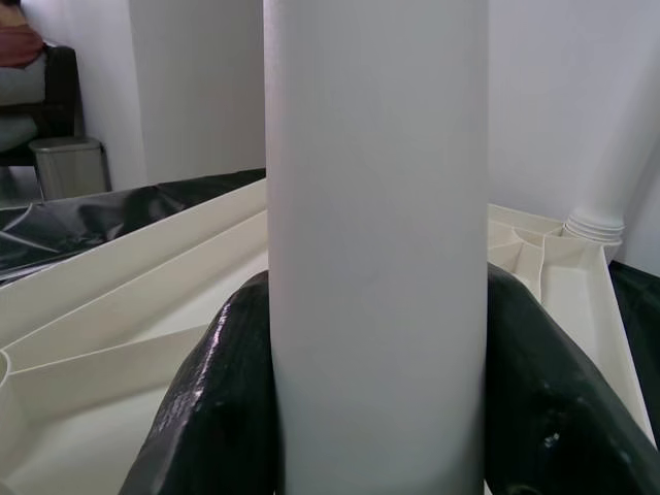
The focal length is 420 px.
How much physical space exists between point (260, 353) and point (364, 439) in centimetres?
1.9

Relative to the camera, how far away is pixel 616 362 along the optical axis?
24.4 cm

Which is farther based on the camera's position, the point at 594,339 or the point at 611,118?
the point at 611,118

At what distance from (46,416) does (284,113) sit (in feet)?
0.660

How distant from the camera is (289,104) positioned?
0.061m

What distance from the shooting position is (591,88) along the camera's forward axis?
39.7 cm

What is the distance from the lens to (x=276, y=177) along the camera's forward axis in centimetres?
6.4

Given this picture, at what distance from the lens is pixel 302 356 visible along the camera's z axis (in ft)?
0.200

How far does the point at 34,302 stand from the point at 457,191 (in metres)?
0.268

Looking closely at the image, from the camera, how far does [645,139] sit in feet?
1.189

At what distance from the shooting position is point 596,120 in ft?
1.309

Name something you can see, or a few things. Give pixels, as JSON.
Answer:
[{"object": "dark seat", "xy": [52, 93]}, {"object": "small lidded bin", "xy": [64, 164]}]

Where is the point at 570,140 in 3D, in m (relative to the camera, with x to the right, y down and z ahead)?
(0.244, -0.103, 0.419)

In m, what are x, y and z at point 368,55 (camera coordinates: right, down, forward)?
(0.005, -0.025, 0.056)

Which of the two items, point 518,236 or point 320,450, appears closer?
point 320,450

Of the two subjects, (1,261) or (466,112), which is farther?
(1,261)

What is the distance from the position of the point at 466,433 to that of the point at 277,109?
0.057 meters

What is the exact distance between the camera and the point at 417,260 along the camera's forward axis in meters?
0.058
